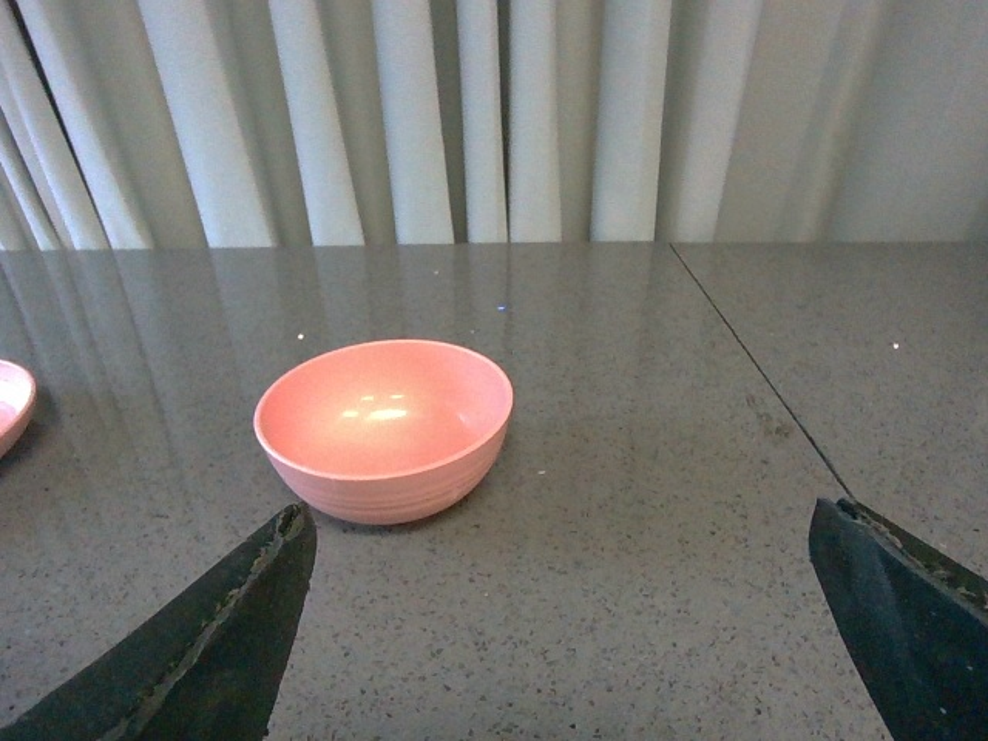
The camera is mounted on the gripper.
Check: the bowl at (382, 433) lies to the left of the end effector?

yes

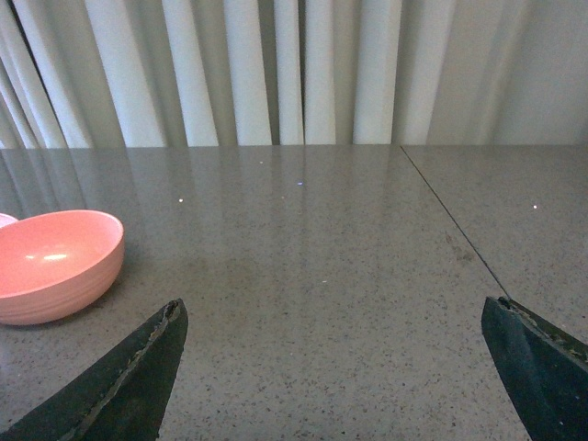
Check: the bowl at (60, 256) lies to the left of the end effector?

yes

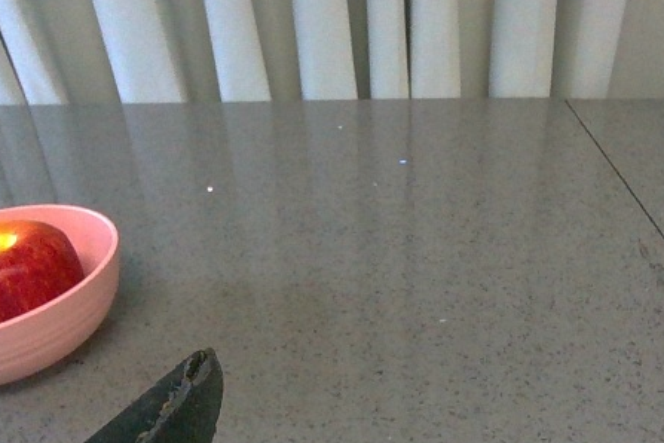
Check: the bowl at (9, 351) lies to the left of the end effector?

yes

